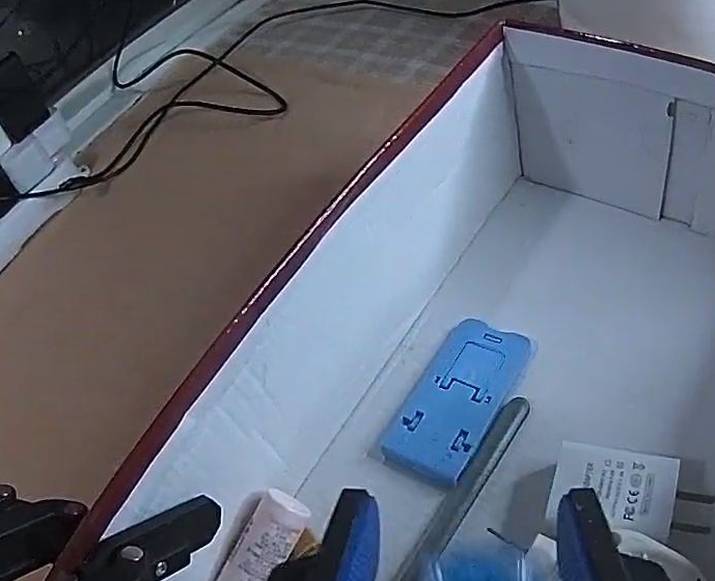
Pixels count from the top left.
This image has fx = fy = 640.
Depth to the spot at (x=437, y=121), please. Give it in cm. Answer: 26.5 cm.
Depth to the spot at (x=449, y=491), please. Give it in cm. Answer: 25.6 cm.
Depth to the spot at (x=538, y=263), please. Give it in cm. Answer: 31.7 cm.
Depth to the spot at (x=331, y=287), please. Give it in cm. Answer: 24.6 cm.
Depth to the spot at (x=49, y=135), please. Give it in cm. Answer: 48.4 cm.
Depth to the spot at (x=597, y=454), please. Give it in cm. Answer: 22.4 cm.
